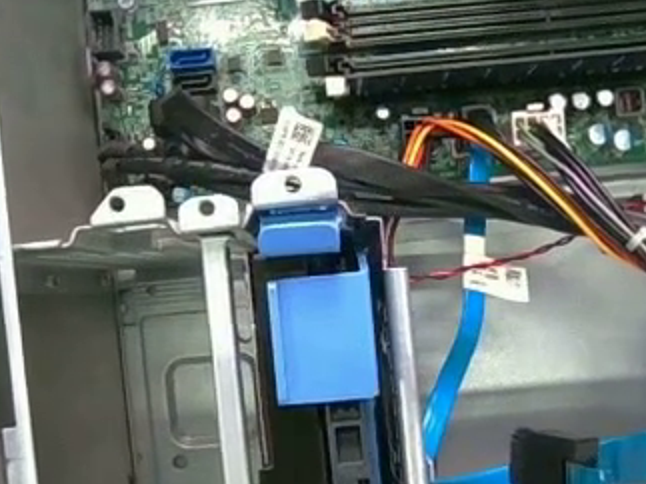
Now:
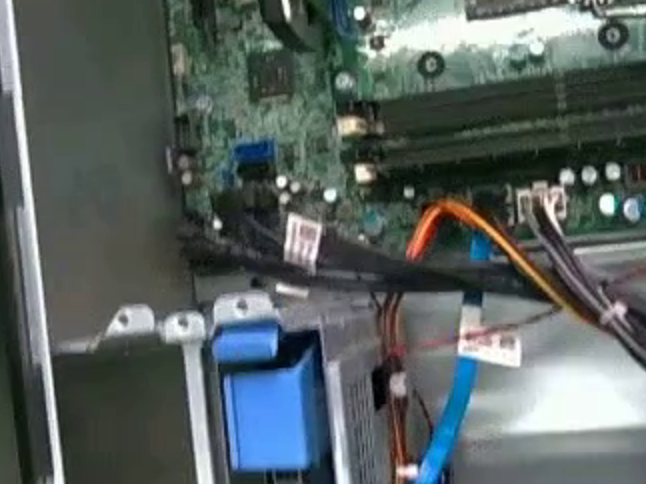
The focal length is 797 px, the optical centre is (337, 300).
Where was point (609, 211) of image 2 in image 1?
[599, 141]
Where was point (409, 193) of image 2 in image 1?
[382, 113]
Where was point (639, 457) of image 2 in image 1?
[615, 411]
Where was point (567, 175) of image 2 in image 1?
[557, 99]
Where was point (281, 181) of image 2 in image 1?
[229, 94]
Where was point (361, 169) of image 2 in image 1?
[333, 80]
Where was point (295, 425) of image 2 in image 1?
[364, 341]
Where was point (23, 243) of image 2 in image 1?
out of view
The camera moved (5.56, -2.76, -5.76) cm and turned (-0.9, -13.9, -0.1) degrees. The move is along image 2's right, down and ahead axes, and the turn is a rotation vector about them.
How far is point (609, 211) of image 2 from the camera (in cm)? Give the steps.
Match in image 1: (599, 141)
Lens distortion: small
With the camera's turn undone = (599, 141) rotated by (0.9, 13.9, 0.1) degrees = (839, 108)
Disparity in x = 839 - 609 = 230 px
Pixels from centre = 839 - 337 = 502 px
Depth = (focal length · move right - pixels from centre · move ahead) / disparity = (797 · 5.56 - 502 · (-5.76)) / 230 = (4431.32 - (-2891.52)) / 230 = 7322.84 / 230 = 31.8 cm
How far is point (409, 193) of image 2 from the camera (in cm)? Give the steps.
Match in image 1: (382, 113)
Lens distortion: small
With the camera's turn undone = (382, 113) rotated by (0.9, 13.9, 0.1) degrees = (584, 91)
Disparity in x = 584 - 409 = 175 px
Pixels from centre = 584 - 337 = 247 px
Depth = (focal length · move right - pixels from centre · move ahead) / disparity = (797 · 5.56 - 247 · (-5.76)) / 175 = (4431.32 - (-1422.72)) / 175 = 5854.04 / 175 = 33.5 cm
